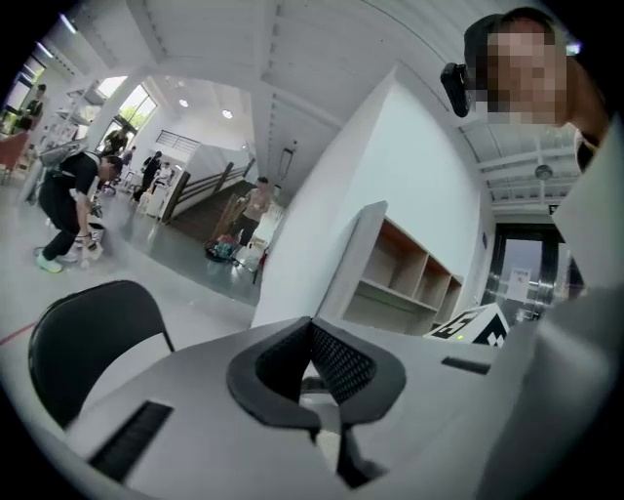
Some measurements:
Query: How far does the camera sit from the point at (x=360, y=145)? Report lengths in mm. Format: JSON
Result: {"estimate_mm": 645}
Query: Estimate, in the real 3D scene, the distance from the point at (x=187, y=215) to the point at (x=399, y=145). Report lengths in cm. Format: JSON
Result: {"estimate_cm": 456.3}
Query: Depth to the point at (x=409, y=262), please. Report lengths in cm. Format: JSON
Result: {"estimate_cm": 59.3}
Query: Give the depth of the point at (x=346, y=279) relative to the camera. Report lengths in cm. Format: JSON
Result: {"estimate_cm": 47.1}
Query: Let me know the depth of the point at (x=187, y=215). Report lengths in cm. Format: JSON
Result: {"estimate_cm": 320.4}
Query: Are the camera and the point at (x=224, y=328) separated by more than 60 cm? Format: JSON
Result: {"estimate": true}
